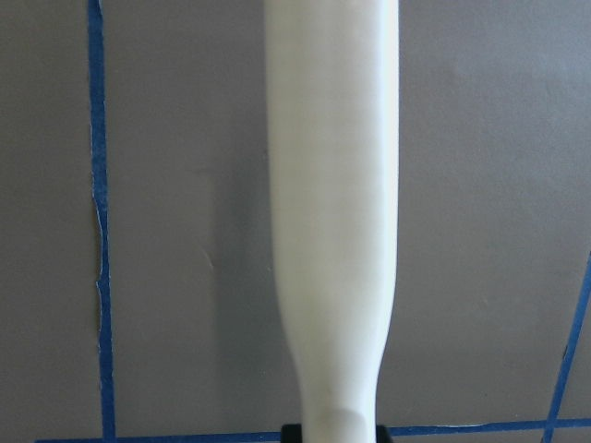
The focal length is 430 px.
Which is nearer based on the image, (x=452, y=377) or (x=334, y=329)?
(x=334, y=329)

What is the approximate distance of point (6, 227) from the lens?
0.30 metres

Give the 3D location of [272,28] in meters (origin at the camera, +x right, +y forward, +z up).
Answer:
(-0.006, 0.116, 0.052)

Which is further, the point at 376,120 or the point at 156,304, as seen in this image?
the point at 156,304

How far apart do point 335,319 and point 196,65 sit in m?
0.24

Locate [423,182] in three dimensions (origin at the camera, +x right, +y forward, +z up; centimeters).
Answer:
(9.9, 33.4, 3.0)

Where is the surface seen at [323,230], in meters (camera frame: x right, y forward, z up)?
(0.007, 0.109, -0.003)

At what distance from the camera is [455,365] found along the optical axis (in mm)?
380

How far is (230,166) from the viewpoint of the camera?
31.1 cm

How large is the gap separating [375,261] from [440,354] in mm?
304

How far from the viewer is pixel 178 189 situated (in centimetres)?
31.0

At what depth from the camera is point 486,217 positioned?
349 mm

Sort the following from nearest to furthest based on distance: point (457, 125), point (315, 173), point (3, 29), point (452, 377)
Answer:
point (315, 173) → point (3, 29) → point (457, 125) → point (452, 377)

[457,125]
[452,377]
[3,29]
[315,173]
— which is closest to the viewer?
[315,173]

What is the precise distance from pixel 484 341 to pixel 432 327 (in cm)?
5.3

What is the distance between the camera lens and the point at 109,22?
0.28m

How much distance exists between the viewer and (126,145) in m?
0.30

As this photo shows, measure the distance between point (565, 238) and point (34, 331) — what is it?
0.43m

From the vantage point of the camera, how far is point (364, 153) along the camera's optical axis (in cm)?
11.0

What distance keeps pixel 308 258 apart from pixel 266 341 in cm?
25.7

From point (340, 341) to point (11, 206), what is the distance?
11.21 inches

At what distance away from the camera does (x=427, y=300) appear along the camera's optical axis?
361 millimetres

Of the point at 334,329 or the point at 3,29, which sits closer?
the point at 334,329
